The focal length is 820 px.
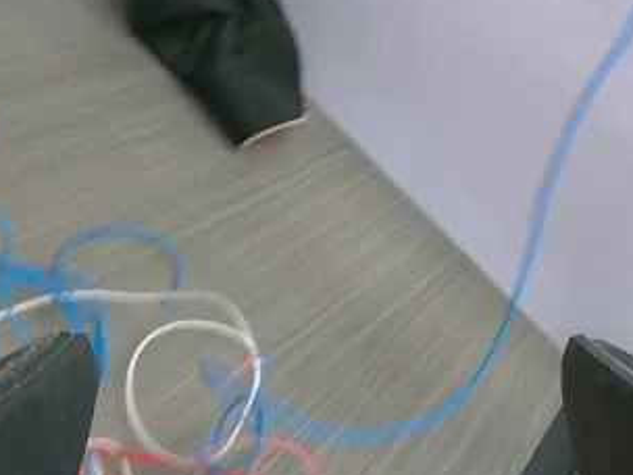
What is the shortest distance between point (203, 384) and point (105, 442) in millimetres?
80

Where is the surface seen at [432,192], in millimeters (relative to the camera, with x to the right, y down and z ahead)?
(111, -43, 782)

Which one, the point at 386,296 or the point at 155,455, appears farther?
the point at 386,296

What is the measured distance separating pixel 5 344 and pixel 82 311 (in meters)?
0.051

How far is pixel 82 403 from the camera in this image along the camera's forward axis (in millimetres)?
143

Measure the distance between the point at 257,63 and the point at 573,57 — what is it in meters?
0.273

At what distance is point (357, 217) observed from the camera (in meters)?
0.695

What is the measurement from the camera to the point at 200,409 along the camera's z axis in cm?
47.7

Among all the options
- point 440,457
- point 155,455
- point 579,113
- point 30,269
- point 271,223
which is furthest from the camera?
point 579,113

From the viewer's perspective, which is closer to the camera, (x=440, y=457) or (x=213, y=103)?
(x=440, y=457)

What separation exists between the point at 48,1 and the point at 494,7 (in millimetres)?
377

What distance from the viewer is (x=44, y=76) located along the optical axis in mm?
600

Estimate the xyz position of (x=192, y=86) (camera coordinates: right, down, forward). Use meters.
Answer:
(-0.101, -0.124, 0.680)

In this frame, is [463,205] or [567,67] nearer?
[567,67]

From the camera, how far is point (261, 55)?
0.728 m

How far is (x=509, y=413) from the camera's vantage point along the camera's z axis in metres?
0.629

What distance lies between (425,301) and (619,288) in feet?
0.665

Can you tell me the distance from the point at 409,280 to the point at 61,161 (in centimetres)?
28.9

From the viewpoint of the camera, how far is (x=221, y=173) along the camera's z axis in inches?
24.98

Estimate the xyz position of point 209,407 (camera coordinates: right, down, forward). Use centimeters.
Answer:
(-6.3, 10.0, 48.2)

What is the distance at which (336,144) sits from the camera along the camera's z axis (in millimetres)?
756

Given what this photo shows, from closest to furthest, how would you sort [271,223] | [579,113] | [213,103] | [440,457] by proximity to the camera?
[440,457]
[271,223]
[213,103]
[579,113]

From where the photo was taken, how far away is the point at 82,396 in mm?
143
